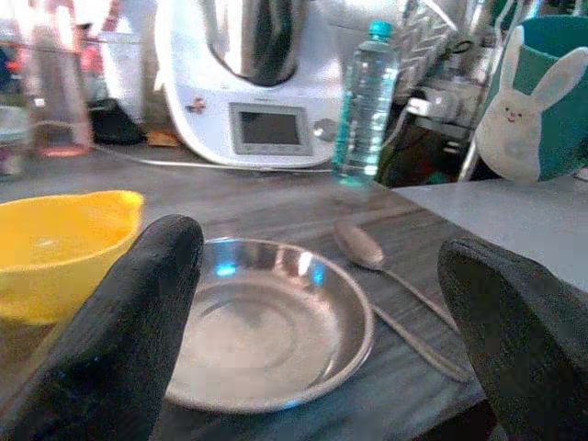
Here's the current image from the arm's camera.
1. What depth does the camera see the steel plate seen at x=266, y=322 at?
25.9 centimeters
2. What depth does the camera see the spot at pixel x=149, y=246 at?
7.6 centimeters
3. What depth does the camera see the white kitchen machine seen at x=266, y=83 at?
58.2 centimeters
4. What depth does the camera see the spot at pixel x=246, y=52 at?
56.4 centimeters
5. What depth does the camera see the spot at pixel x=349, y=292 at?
26.2 centimeters
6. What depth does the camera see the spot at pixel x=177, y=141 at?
65.9 centimeters
